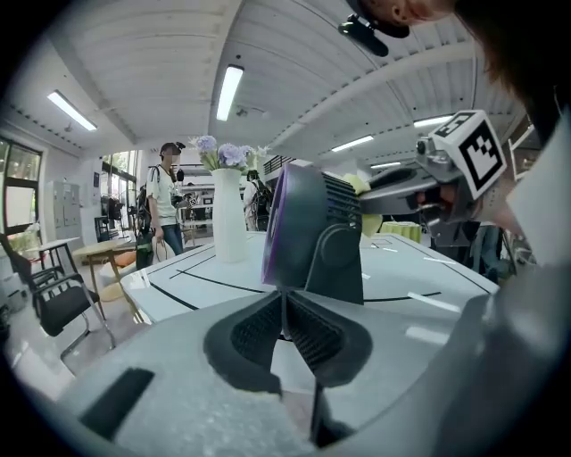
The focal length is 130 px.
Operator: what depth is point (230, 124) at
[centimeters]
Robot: 250 cm.
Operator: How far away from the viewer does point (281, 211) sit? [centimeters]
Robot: 10 cm.
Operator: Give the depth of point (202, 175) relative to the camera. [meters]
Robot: 2.96 m.
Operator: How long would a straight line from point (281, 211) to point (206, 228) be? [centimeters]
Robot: 373 cm.
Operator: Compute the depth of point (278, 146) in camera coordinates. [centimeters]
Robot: 381 cm.
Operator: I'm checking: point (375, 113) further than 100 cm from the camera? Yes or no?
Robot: Yes.
